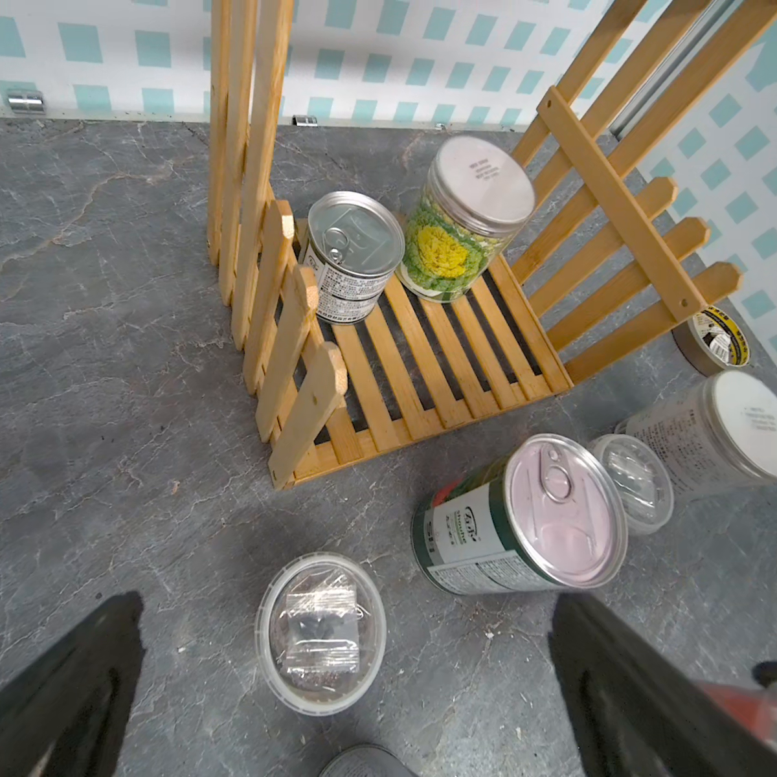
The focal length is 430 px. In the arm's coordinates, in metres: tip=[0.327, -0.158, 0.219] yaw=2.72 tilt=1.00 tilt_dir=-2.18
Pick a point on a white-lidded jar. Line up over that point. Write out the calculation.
White-lidded jar: pixel (722, 435)
Spot straight below the gripper: (265, 628)
Error right in the picture ≈ 0.329 m
Error up in the picture ≈ 0.117 m
Picture right, in the arm's axes = (cos(yaw), sin(yaw)) = (cos(2.72), sin(2.72)) = (-0.912, 0.409)
Picture up, in the arm's axes = (-sin(yaw), cos(yaw)) = (-0.409, -0.912)
Move = error right × picture right + error up × picture up = 0.329 × (-0.912, 0.409) + 0.117 × (-0.409, -0.912) = (-0.348, 0.028) m
New position = tip + move = (0.327, -0.158) + (-0.348, 0.028) = (-0.021, -0.130) m
Distance to move = √((-0.348)² + 0.028²) = 0.349 m
Lined up already (within 0.02 m)? 0.349 ≥ 0.02, so no
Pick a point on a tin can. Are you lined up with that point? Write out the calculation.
Tin can: pixel (524, 527)
Spot straight below the gripper: (265, 628)
Error right in the picture ≈ 0.120 m
Error up in the picture ≈ 0.041 m
Picture right, in the arm's axes = (cos(yaw), sin(yaw)) = (cos(2.72), sin(2.72)) = (-0.912, 0.409)
Picture up, in the arm's axes = (-sin(yaw), cos(yaw)) = (-0.409, -0.912)
Move = error right × picture right + error up × picture up = 0.120 × (-0.912, 0.409) + 0.041 × (-0.409, -0.912) = (-0.126, 0.012) m
New position = tip + move = (0.327, -0.158) + (-0.126, 0.012) = (0.201, -0.146) m
Distance to move = √((-0.126)² + 0.012²) = 0.127 m
Lined up (within 0.02 m)? 0.127 ≥ 0.02, so no
